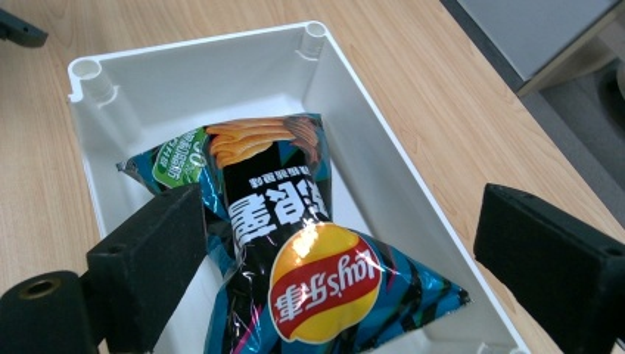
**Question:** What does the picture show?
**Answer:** A blue and black Lay's chip bag lies in a white plastic bin on a wooden surface, with black gripper fingers on either side.

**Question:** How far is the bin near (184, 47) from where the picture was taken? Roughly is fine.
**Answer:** about 9 inches

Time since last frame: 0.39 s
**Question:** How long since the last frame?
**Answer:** It has been 0.39 s since the last frame.

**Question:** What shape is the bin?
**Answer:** Rectangular, with an open top

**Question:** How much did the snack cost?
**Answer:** I can't tell its price from the photo.

